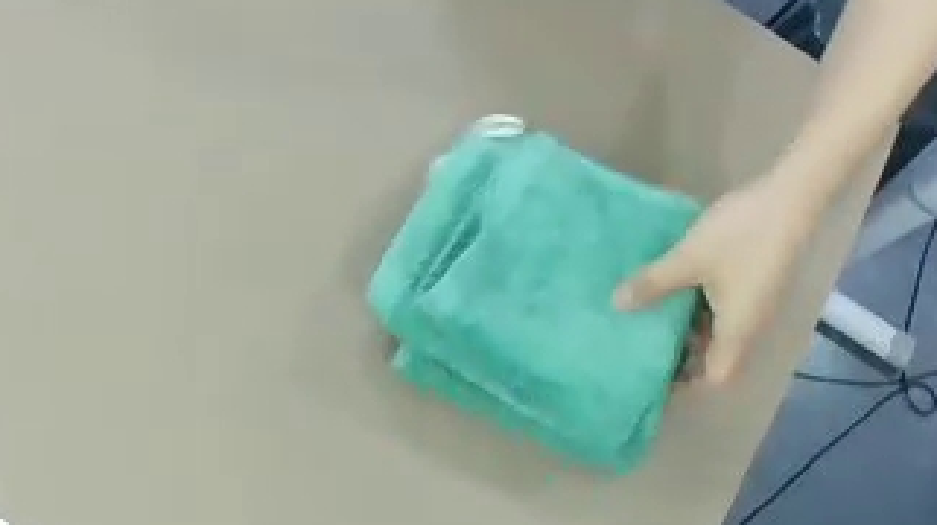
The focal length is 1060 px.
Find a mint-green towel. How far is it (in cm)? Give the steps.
Location: (518, 243)
Edge pixels: (405, 228), (682, 350)
Apparent span = √((682 - 405)² + (350 - 228)²) = 303 px
Physical span ≈ 19.0 cm
Distance = focal length × physical span / apparent span = 1060 × 19.0 / 303 = 66.5 cm
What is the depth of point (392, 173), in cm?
71.3
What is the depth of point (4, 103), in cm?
67.6
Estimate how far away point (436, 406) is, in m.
0.682
